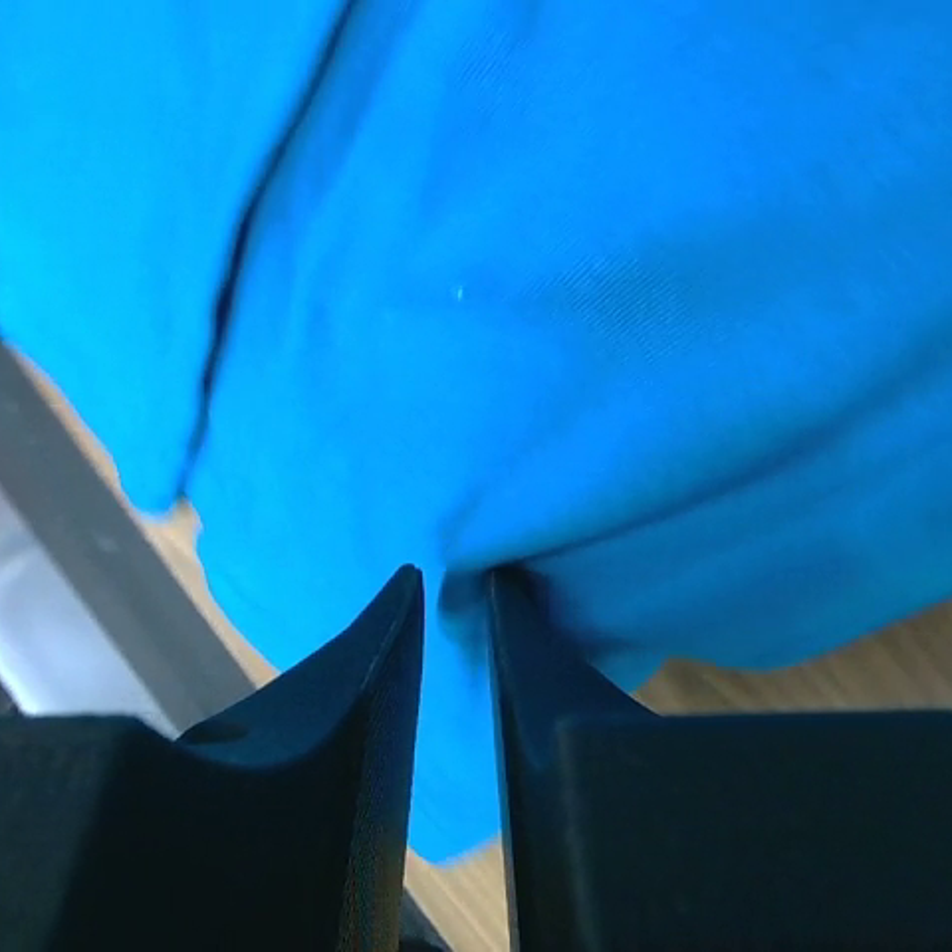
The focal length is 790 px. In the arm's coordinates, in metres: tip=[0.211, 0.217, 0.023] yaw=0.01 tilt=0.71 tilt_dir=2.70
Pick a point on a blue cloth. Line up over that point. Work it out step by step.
Blue cloth: at (701, 308)
Spot straight below the gripper: (454, 583)
Error right in the image ≈ 0.041 m
Error up in the image ≈ 0.064 m
Image right, in the arm's axes = (cos(yaw), sin(yaw)) = (cos(0.01), sin(0.01)) = (1.000, 0.010)
Image up, in the arm's axes = (-sin(yaw), cos(yaw)) = (-0.010, 1.000)
Move = error right * image right + error up * image up = 0.041 * (1.000, 0.010) + 0.064 * (-0.010, 1.000) = (0.040, 0.064) m
Goal = tip + move = (0.211, 0.217) + (0.040, 0.064) = (0.251, 0.281) m
Length of the move = sqrt(0.040^2 + 0.064^2) = 0.075 m
Lined up before the move (within 0.02 m)? 0.075 >= 0.02, so no
